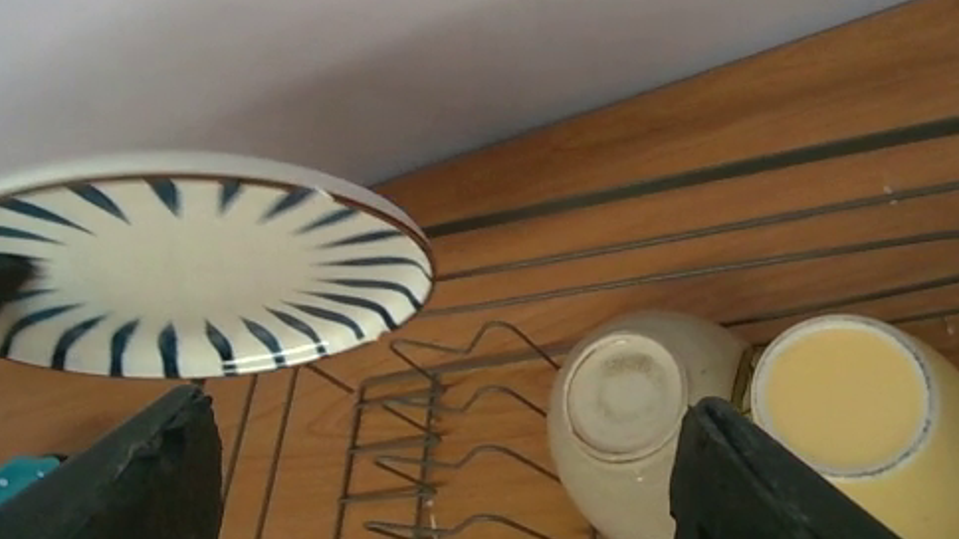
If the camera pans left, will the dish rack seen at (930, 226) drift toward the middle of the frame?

no

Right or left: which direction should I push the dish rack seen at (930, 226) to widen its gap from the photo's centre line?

right

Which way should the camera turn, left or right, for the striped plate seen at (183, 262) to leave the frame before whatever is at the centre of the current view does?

right

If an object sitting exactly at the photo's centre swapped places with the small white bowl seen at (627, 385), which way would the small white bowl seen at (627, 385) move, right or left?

left

